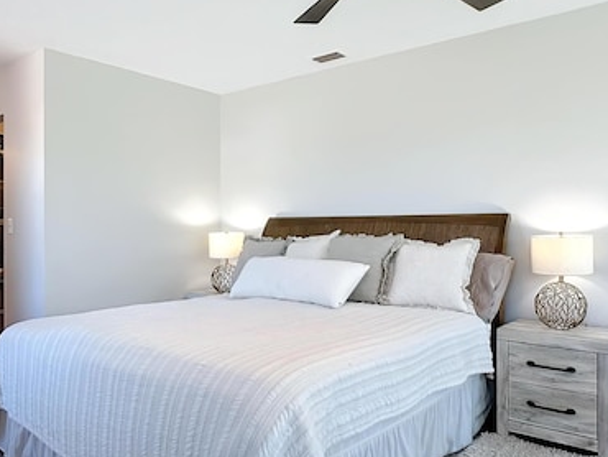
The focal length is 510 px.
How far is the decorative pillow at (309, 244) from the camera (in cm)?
367.0
